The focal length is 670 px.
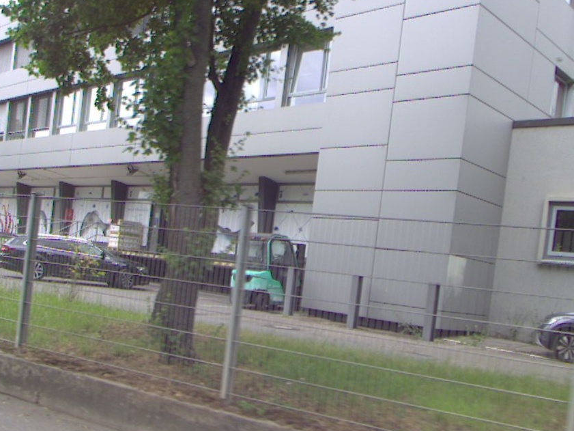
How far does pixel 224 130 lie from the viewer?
8261 millimetres

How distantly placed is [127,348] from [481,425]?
328cm

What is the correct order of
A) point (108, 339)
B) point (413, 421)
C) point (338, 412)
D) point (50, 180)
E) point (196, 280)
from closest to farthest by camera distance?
point (413, 421), point (338, 412), point (196, 280), point (108, 339), point (50, 180)

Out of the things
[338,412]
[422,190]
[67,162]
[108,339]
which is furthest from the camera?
[67,162]

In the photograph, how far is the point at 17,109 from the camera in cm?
3522

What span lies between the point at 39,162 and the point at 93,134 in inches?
183

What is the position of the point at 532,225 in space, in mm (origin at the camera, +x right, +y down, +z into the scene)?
(6199, 280, 17333)

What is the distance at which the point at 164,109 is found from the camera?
619cm

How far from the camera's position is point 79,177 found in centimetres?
3237

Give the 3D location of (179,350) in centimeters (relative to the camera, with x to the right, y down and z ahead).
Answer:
(-98, 118, 597)

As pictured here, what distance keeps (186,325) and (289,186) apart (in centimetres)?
1866

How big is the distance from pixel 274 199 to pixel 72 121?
11496 mm

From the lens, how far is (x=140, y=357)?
6389 millimetres

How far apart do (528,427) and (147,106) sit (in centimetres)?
414

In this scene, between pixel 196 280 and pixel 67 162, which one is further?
pixel 67 162

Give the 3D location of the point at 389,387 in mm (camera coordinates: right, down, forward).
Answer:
(928, 1497, 5998)

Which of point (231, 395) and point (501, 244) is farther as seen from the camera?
point (501, 244)

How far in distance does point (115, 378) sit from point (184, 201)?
5.50 feet

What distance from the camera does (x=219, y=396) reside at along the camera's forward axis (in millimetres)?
5316

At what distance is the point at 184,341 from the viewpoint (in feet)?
20.2

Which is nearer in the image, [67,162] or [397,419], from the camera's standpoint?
[397,419]

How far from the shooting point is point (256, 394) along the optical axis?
5.39 metres

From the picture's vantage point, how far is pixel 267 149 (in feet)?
70.0
